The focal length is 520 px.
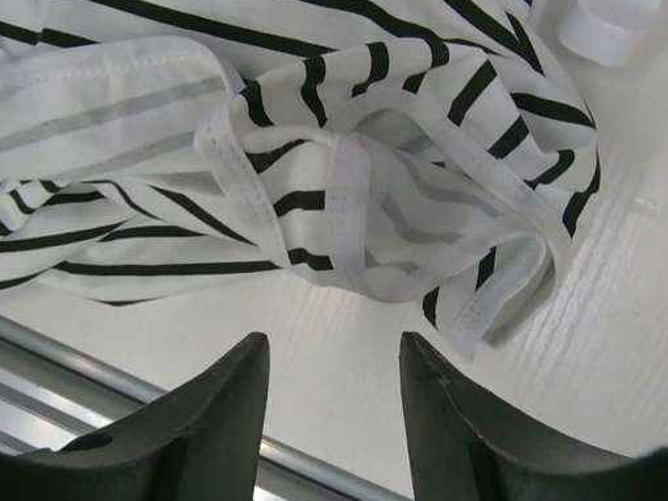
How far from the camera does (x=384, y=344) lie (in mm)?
245

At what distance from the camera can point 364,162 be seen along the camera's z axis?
0.451 feet

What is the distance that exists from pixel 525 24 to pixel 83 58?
156 millimetres

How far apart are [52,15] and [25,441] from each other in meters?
0.23

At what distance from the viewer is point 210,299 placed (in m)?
0.26

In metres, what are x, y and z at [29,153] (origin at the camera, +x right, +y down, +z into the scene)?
(-0.112, -0.036, 0.193)

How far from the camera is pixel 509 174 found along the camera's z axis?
17.2 cm

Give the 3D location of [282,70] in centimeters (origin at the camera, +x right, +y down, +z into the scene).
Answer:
(-1.3, -4.5, 13.1)

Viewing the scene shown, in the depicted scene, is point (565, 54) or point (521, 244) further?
point (565, 54)

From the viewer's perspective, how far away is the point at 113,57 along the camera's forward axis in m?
0.18

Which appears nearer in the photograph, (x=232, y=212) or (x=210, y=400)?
(x=210, y=400)

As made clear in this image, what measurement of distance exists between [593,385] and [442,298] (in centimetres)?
10.0

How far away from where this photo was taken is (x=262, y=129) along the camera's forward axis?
131mm

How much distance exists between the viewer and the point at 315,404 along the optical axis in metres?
0.26

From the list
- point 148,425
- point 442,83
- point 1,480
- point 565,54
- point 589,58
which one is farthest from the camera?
point 565,54

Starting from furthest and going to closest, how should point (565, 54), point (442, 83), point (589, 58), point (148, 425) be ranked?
point (565, 54) → point (589, 58) → point (442, 83) → point (148, 425)

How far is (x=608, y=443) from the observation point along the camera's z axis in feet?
0.76

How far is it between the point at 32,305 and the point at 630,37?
30.4 cm

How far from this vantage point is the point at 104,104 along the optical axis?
7.29 inches

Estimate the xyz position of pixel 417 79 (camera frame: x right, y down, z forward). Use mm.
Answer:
(25, -51, 156)

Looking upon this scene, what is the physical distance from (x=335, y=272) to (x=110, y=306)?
0.568ft

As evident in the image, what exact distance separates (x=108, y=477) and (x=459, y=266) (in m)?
0.13
